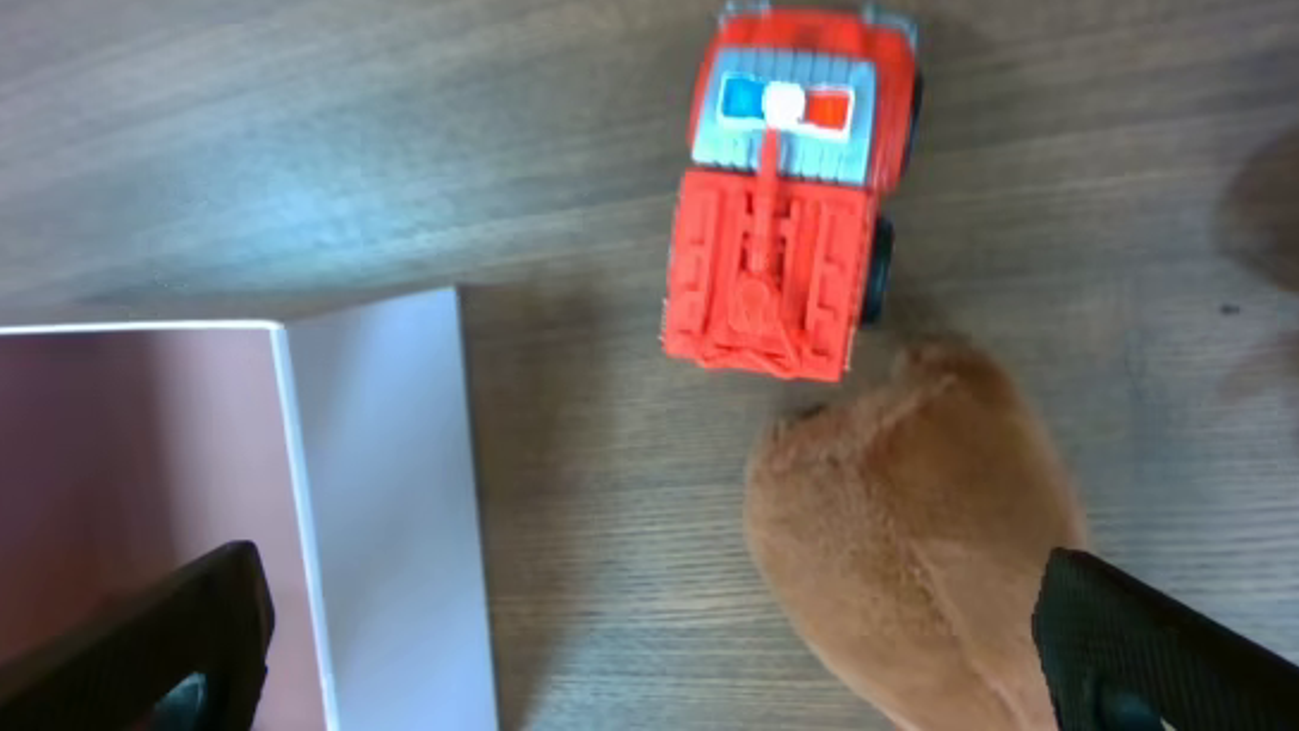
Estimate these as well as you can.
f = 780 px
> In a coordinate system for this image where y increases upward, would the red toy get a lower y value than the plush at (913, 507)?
No
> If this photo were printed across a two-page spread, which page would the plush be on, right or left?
Right
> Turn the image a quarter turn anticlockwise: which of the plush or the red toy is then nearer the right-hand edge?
The plush
